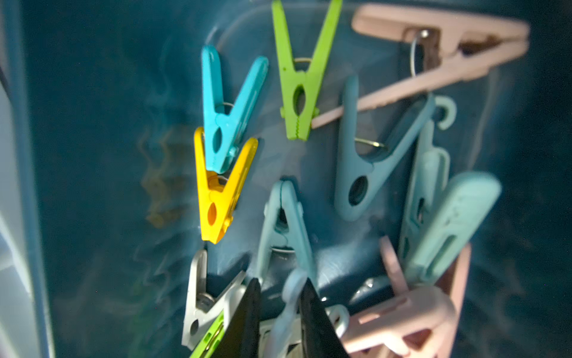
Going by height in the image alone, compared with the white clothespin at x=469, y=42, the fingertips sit lower.
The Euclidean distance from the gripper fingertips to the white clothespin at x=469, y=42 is 4.7 inches.
